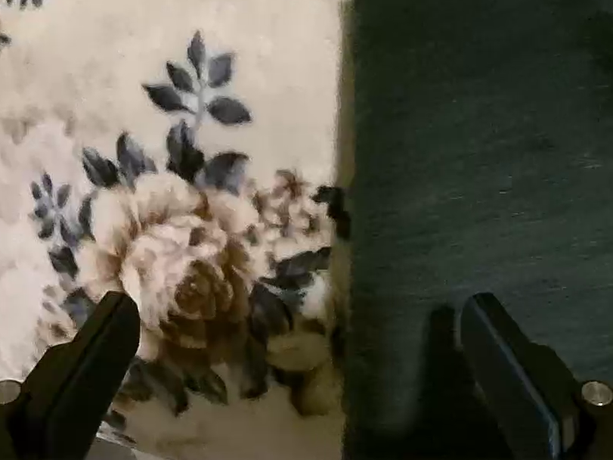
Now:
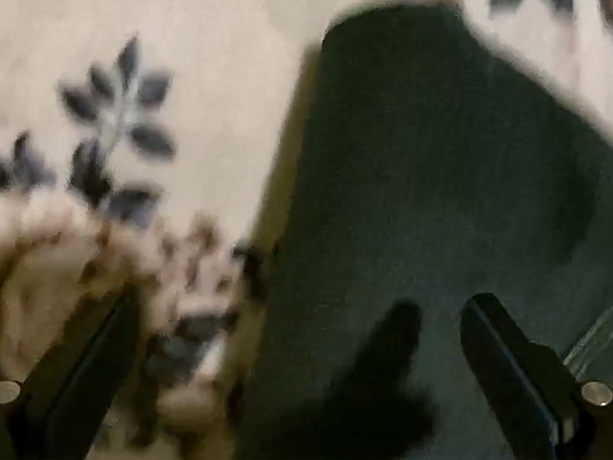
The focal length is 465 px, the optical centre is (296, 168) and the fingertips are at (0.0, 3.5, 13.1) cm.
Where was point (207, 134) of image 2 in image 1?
[273, 96]
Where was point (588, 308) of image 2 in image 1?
out of view
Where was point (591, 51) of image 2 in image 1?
out of view
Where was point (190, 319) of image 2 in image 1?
[288, 264]
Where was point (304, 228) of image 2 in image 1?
[366, 160]
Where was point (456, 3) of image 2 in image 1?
out of view
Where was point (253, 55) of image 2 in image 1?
[297, 20]
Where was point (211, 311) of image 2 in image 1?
[305, 253]
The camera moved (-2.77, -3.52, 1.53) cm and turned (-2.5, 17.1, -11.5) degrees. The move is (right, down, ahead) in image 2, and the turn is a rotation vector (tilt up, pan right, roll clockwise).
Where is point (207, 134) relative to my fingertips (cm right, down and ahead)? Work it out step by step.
Match in image 1: (273, 96)
Lens distortion: small
Corrected for the turn = (273, 96) rotated by (2.5, -17.1, 11.5) degrees = (146, 52)
Disparity in y = 52 - 134 = -82 px
Pixels from centre = 52 - 168 = -116 px
Depth = (focal length * move down - pixels from centre * move ahead) / disparity = (465 * (-3.52) - (-116) * 1.53) / (-82) = (-1636.8 - (-177.48)) / (-82) = -1459.32 / (-82) = 17.8 cm
Right of the camera = (x - centre x) * depth / focal length = (207 - 296) * 17.8 / 465 = -3.4 cm
Down from the camera = (y - centre y) * depth / focal length = (134 - 168) * 17.8 / 465 = -1.3 cm
Offset = (right, down, depth) - fingertips = (-3.4, -1.3, 17.8) - (0.0, 3.5, 13.1) = (-3.4, -4.8, 4.7) cm
Between the fingers? no
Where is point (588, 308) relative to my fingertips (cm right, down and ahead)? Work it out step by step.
Match in image 1: out of view, so can't triangulate
Depth ~ 14.2 cm
Right of the camera ~ 10.9 cm
Down from the camera ~ 5.2 cm
Offset = (right, down, depth) - fingertips = (10.9, 5.2, 14.2) - (0.0, 3.5, 13.1) = (10.9, 1.7, 1.1) cm
Between the fingers? no
